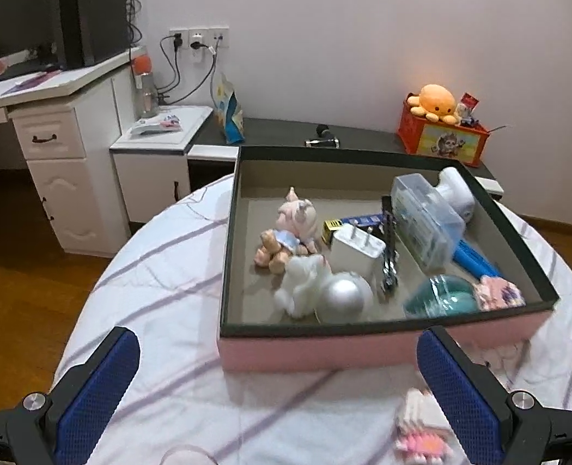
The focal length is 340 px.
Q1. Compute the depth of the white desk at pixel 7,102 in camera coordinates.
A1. 762 mm.

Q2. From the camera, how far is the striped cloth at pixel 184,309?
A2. 258 mm.

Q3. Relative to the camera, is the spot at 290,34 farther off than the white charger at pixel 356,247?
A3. Yep.

